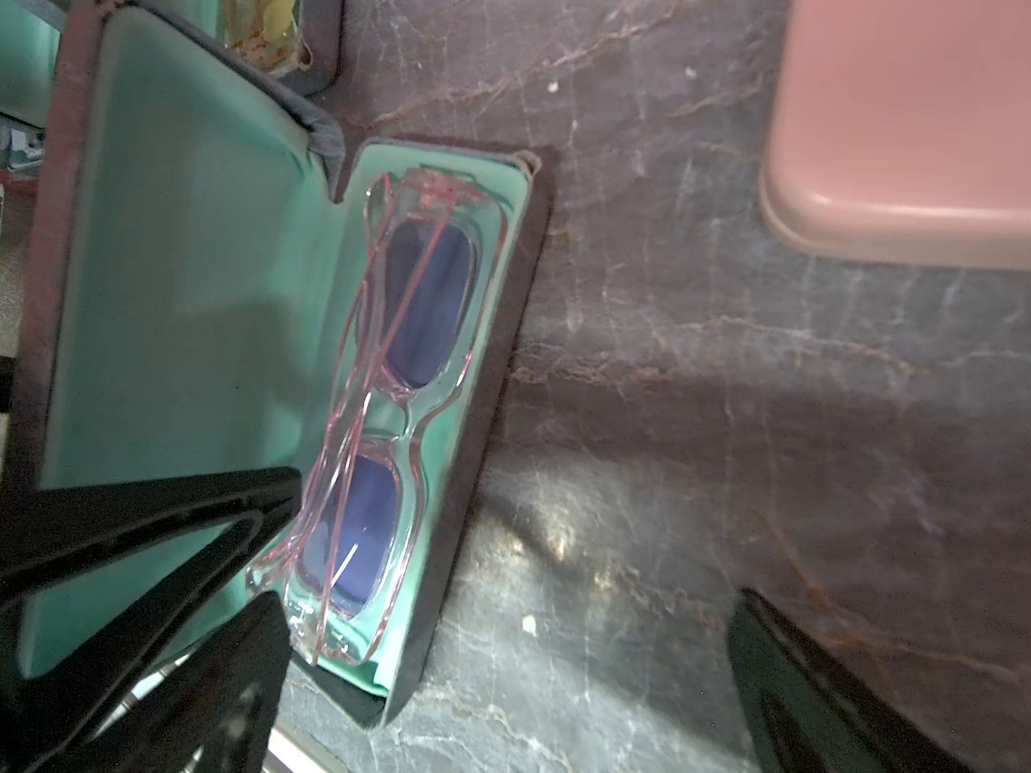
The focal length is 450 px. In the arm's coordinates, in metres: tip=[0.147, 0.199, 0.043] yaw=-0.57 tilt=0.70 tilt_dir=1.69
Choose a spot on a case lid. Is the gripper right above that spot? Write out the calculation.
Case lid: at (961, 134)
Where the gripper would land: (565, 567)
Gap right in the picture ~ 0.076 m
Gap up in the picture ~ 0.085 m
Picture right, in the arm's axes = (cos(yaw), sin(yaw)) = (cos(-0.57), sin(-0.57)) = (0.842, -0.540)
Picture up, in the arm's axes = (-sin(yaw), cos(yaw)) = (0.540, 0.842)
Move = gap right * picture right + gap up * picture up = 0.076 * (0.842, -0.540) + 0.085 * (0.540, 0.842) = (0.110, 0.031) m
Target = tip + move = (0.147, 0.199) + (0.110, 0.031) = (0.257, 0.230) m
Distance to move = sqrt(0.110**2 + 0.031**2) = 0.114 m
Lined up (within 0.02 m)? 0.114 >= 0.02, so no
